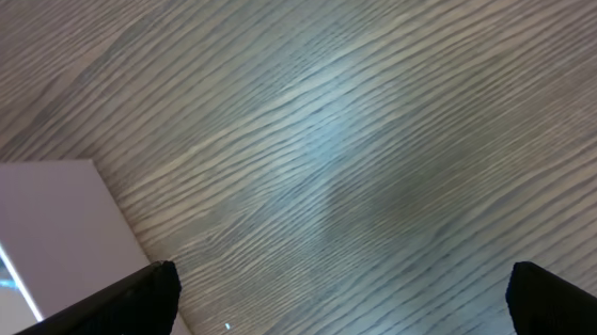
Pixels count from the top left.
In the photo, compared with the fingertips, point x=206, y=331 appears lower.
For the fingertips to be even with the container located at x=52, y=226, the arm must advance 0.121 m.
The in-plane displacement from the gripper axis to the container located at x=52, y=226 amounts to 0.196 m left and 0.071 m down.
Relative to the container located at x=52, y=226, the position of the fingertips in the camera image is lower.
